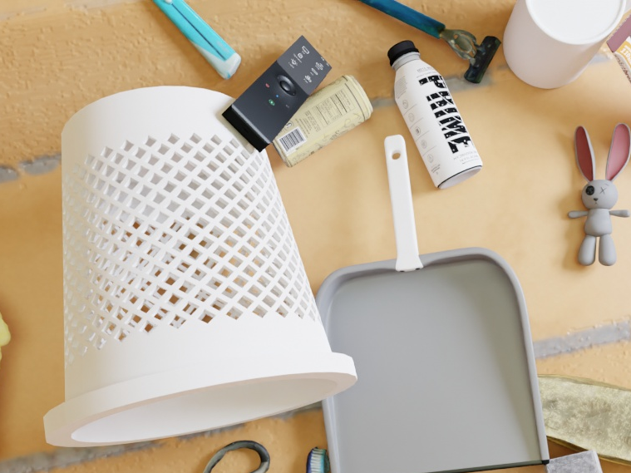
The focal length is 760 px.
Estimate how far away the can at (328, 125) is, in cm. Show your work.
Opposite edges: (274, 148), (364, 91)
True size ≈ 8.3 cm
Size in the image = √((364 − 274)² + (148 − 91)²) = 107 px
Distance from the camera = focal length × true size / size in the image = 760 × 8.3 / 107 = 59.0 cm
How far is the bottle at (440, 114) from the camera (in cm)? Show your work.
Opposite edges: (398, 42), (463, 181)
True size ≈ 12.0 cm
Size in the image = √((463 − 398)² + (181 − 42)²) = 153 px
Distance from the camera = focal length × true size / size in the image = 760 × 12.0 / 153 = 59.6 cm
